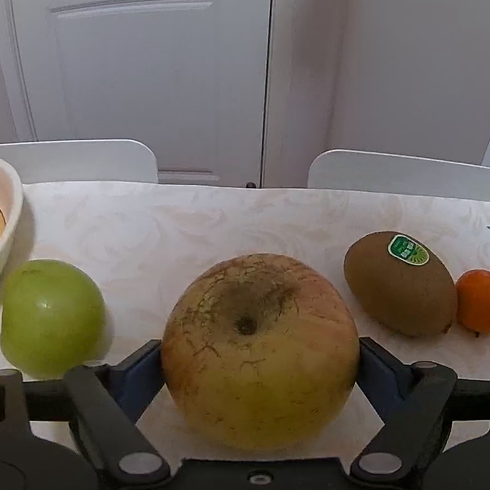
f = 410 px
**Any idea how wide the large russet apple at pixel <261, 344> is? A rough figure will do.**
6 cm

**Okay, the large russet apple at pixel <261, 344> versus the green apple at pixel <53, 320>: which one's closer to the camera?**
the large russet apple

